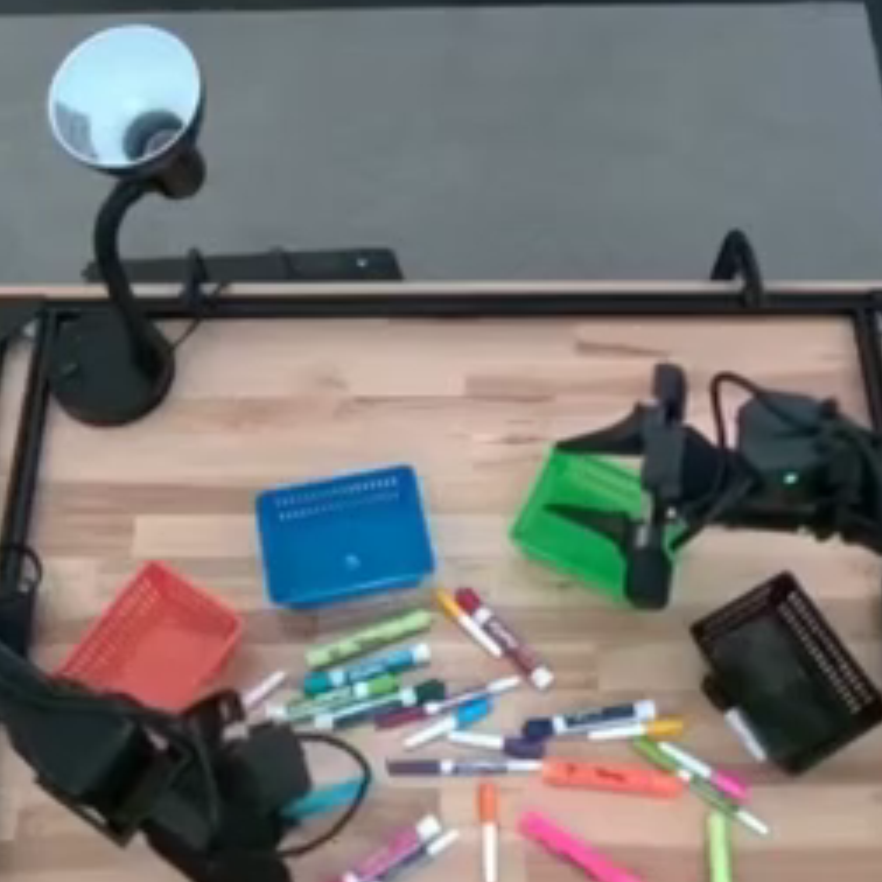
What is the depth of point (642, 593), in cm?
81.0
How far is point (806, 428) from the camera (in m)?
0.737
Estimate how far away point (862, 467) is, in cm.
79.7
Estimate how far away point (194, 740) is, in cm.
90.0
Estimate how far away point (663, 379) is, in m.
0.849
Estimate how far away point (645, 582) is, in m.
0.810
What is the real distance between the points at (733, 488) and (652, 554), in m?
0.076
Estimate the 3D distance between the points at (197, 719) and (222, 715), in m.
0.025
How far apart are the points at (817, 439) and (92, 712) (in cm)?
50.6
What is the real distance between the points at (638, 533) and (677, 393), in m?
0.111
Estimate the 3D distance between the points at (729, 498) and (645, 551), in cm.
7.2
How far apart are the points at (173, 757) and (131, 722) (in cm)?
4.5
